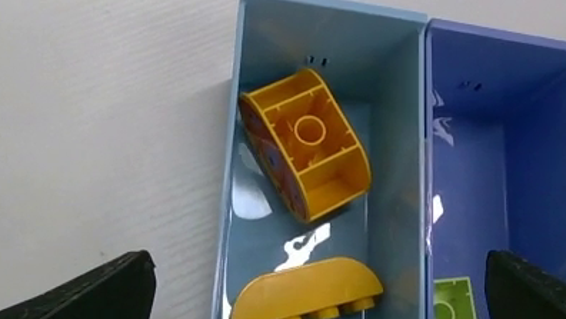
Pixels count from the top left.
### If this photo were flipped upside down, would the curved yellow-orange brick located at (306,298) appear below the chunky yellow-orange brick located at (306,143)?
no

### Which of the curved yellow-orange brick located at (306,298) or the chunky yellow-orange brick located at (306,143) leaves more empty space between itself and the bottom of the image?
the chunky yellow-orange brick

